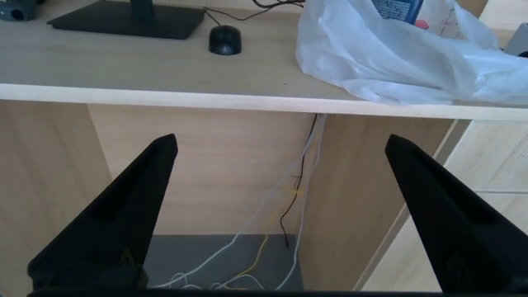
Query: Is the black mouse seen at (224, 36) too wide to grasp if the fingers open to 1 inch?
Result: yes
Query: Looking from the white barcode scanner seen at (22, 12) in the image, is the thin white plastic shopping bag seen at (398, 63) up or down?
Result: down
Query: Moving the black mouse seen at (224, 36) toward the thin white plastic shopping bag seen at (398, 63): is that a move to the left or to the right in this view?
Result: right
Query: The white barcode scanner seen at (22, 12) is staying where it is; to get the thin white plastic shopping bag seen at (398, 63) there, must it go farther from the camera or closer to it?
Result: farther
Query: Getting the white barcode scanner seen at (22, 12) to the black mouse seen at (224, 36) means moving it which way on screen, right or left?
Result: right
